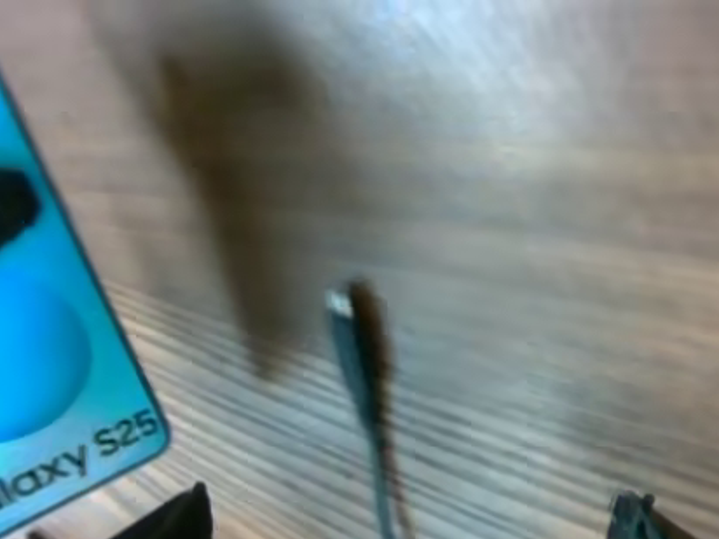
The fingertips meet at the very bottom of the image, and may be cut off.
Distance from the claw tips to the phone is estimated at 13.3 centimetres.
